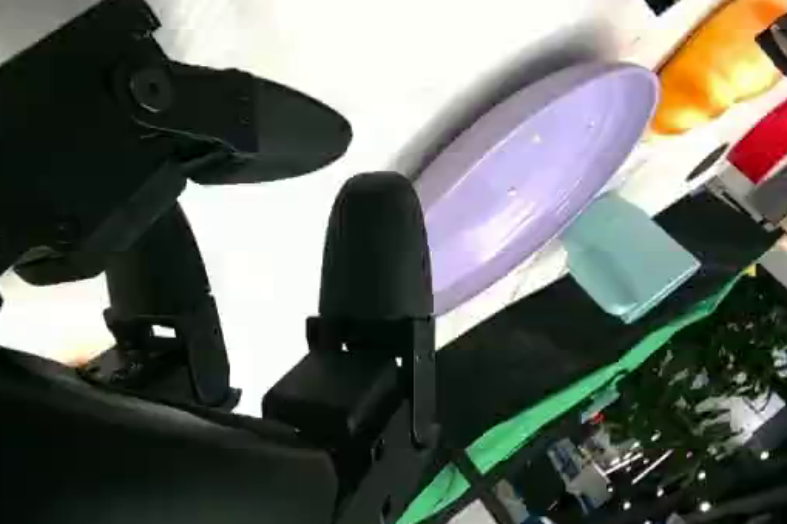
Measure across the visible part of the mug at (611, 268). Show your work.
True size ~ 8.2 cm
Edge pixels: (587, 293), (656, 225)
Size in pixels = sqrt((656 - 587)**2 + (293 - 225)**2) = 97 px
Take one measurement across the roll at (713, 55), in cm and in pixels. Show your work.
True size ~ 5.3 cm
Edge pixels: (693, 30), (747, 99)
Size in pixels = sqrt((747 - 693)**2 + (99 - 30)**2) = 88 px
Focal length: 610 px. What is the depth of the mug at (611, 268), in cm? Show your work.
Distance from the camera = focal length * true size / size in pixels = 610 * 8.2 / 97 = 51.6 cm
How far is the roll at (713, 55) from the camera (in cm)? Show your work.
Distance from the camera = focal length * true size / size in pixels = 610 * 5.3 / 88 = 36.7 cm
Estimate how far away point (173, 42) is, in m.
0.15
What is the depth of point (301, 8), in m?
0.17
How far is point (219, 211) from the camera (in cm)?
22.9
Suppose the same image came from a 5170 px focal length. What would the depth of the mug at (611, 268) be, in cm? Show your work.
Distance from the camera = focal length * true size / size in pixels = 5170 * 8.2 / 97 = 437.1 cm
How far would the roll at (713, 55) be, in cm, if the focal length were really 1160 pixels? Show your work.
Distance from the camera = focal length * true size / size in pixels = 1160 * 5.3 / 88 = 69.9 cm
